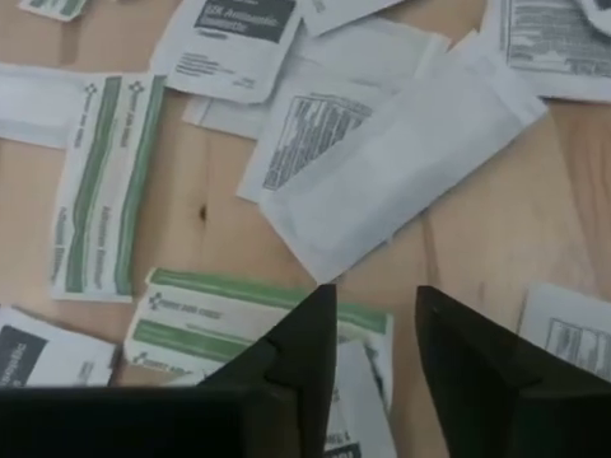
- Approach-axis distance from fingertips to the narrow white-and-green strip packet at pixel 112,140, please. I need it in mm. A rough figure will do. Number only.
= 56
- how far forward must the claw go to be level with the plain white packet at pixel 466,108
I need it in mm. A rough figure will do. Number only.
= 41
- Lateral offset, tool tip to the narrow white-and-green strip packet at pixel 112,140, in mm? A rough figure will do. Number only. Positive means right.
= -96
- Would you say the end effector should go up or down, in its camera view, to point directly at the plain white packet at pixel 466,108?
= up
- Relative to my gripper, is the plain white packet at pixel 466,108 on the left or the right?
= right
